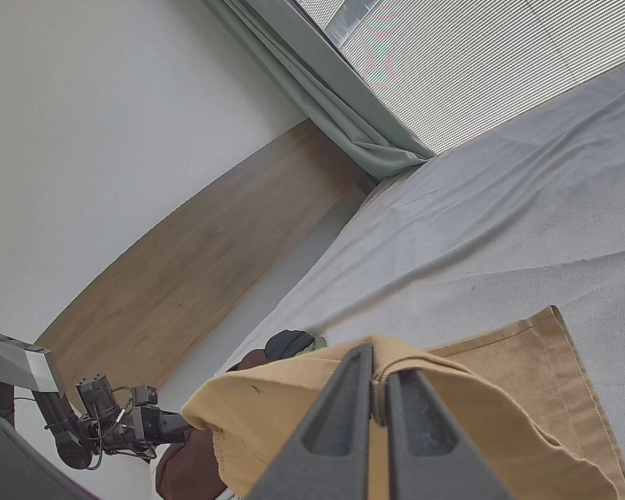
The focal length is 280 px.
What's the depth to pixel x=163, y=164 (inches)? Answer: About 39.4in
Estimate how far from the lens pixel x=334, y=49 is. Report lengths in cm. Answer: About 92.8cm
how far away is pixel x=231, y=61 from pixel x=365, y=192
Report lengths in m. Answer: About 0.924m
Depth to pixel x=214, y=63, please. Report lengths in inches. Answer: About 44.1in
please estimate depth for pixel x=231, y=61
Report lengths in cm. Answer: About 115.1cm
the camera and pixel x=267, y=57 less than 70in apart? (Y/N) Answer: Y
